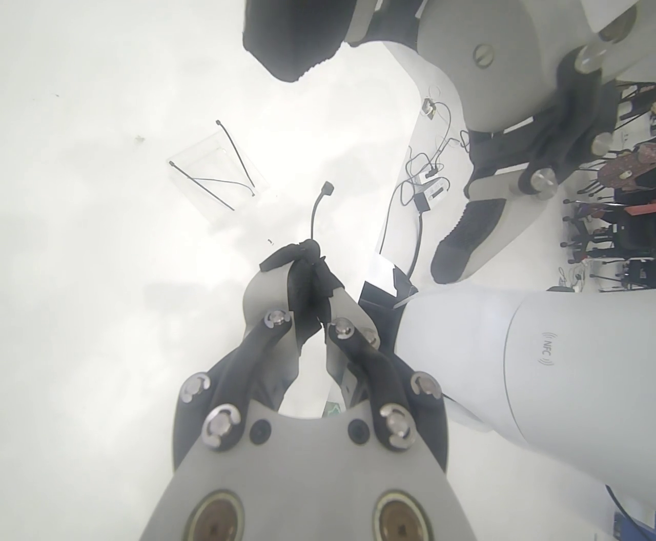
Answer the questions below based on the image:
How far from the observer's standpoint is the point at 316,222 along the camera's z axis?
1.365ft

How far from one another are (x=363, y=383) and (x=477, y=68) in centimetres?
12.4

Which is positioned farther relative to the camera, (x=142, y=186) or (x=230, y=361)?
(x=142, y=186)

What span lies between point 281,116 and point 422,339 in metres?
0.448

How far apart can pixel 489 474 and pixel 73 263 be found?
2.892 meters

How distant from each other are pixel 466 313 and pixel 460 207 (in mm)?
1815

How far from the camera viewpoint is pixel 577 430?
8.82 inches

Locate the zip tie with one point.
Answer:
(327, 188)

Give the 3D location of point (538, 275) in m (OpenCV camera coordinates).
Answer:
(2.430, 0.073, 2.490)

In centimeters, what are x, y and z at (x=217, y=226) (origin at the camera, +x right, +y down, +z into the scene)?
(-14.4, -6.2, 33.6)

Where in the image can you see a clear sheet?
(204, 154)

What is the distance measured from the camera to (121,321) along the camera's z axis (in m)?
0.281

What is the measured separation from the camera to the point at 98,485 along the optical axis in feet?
0.879

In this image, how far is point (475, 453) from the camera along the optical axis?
180.5 cm

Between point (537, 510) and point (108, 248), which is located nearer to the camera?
point (108, 248)

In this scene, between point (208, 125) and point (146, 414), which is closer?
point (146, 414)

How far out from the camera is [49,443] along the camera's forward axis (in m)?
0.250

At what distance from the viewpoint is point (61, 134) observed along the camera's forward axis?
26.1 cm

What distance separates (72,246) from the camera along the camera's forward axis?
10.33 inches
